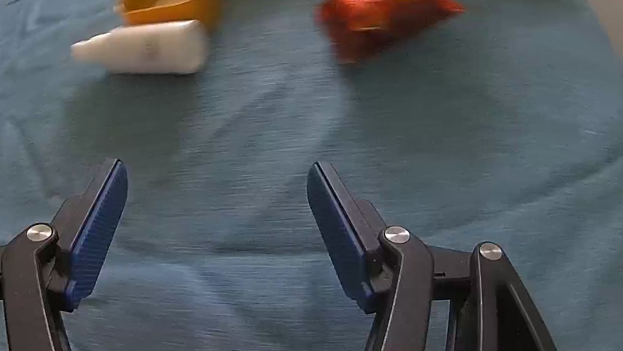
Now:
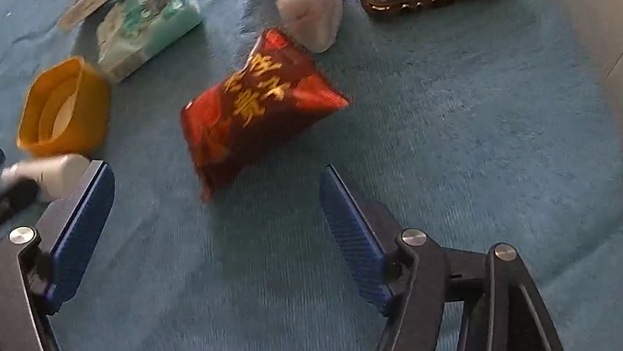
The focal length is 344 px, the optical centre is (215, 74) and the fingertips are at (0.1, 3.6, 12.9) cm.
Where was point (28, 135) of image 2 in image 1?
[132, 4]
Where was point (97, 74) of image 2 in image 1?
out of view
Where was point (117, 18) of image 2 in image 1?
out of view
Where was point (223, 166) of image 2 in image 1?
[372, 40]
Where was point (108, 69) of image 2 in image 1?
out of view
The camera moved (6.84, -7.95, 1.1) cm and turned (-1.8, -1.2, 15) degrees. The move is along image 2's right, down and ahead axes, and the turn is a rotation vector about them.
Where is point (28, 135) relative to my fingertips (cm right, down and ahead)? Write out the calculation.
Same point in image 1: (132, 4)
Lens distortion: too large to triangulate
Depth by eye ≈ 21.8 cm
Right of the camera ≈ -13.4 cm
Down from the camera ≈ 4.4 cm
From the fingertips = (right, down, depth) - fingertips = (-13.4, 4.4, 21.8) - (0.1, 3.6, 12.9) = (-13.5, 0.8, 8.9) cm
Between the fingers? no
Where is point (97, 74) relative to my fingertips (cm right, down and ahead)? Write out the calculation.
Same point in image 1: out of view, so can't triangulate
Depth by eye ≈ 22.3 cm
Right of the camera ≈ -8.0 cm
Down from the camera ≈ 0.0 cm
From the fingertips = (right, down, depth) - fingertips = (-8.0, 0.0, 22.3) - (0.1, 3.6, 12.9) = (-8.1, -3.6, 9.4) cm
Between the fingers? no
